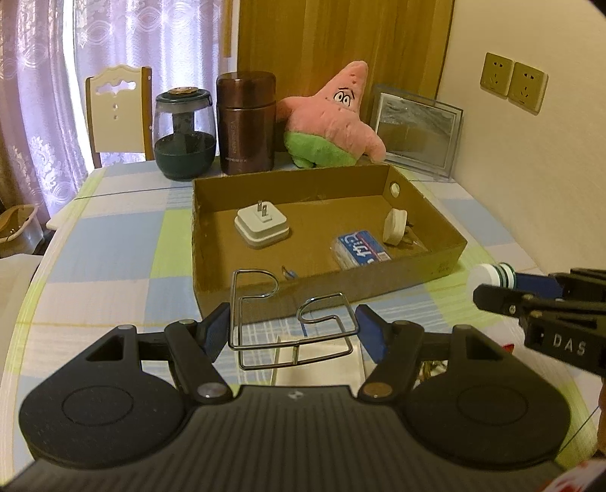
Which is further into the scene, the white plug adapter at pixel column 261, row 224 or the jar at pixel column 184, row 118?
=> The jar
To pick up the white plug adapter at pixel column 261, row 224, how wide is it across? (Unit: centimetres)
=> 6.5 centimetres
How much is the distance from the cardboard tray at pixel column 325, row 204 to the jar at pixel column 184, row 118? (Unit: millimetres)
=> 290 millimetres
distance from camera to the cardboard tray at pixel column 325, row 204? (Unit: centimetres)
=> 46.9 centimetres
